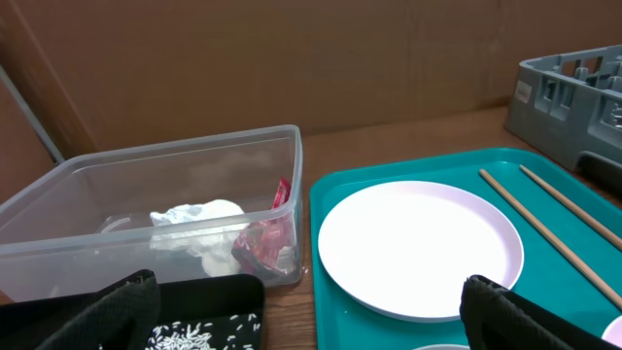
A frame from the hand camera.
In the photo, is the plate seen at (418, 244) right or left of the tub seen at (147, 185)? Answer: right
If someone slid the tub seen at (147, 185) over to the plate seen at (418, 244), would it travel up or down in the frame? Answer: down
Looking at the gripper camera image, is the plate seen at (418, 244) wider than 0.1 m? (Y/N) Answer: Y
